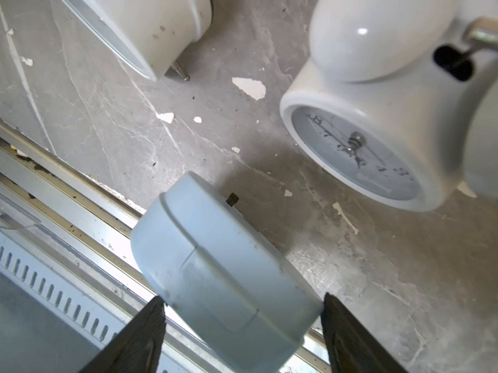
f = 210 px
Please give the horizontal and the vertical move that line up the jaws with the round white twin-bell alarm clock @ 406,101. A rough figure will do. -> Move 49 mm to the right and 81 mm up.
